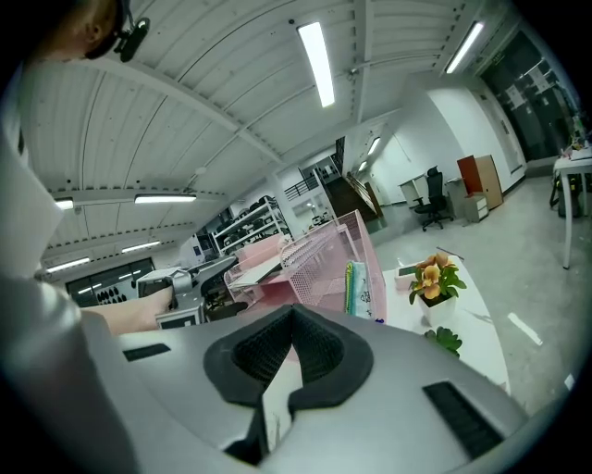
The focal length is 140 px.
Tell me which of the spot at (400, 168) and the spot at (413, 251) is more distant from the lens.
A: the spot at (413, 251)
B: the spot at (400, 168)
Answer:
B
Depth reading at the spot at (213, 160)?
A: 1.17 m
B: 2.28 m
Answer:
B
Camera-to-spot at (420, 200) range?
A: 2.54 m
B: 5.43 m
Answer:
A
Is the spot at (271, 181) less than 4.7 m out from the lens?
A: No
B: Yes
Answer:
B
